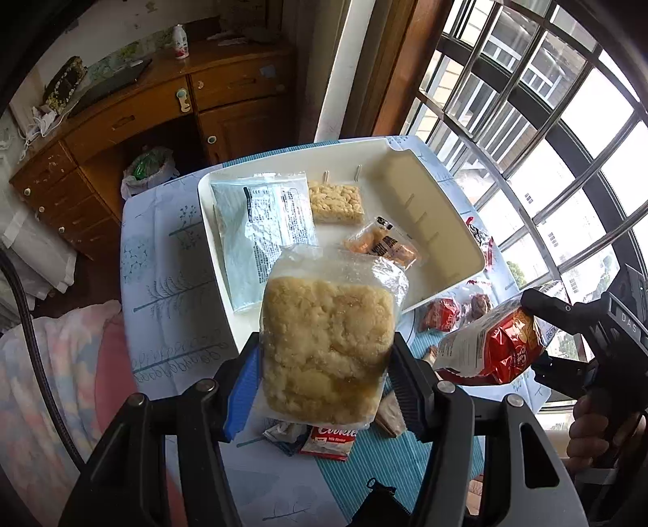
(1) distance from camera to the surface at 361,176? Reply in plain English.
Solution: In camera coordinates, the surface at 361,176 has a depth of 40.3 centimeters.
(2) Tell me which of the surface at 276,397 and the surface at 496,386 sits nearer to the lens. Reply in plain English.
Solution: Looking at the surface at 276,397 and the surface at 496,386, what sits nearer the lens is the surface at 276,397.
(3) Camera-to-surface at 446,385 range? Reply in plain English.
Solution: From the lens, the surface at 446,385 is about 7.2 centimeters away.
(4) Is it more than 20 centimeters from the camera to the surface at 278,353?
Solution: No.
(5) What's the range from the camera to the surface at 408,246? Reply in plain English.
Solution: The picture puts the surface at 408,246 at a depth of 33.5 centimeters.
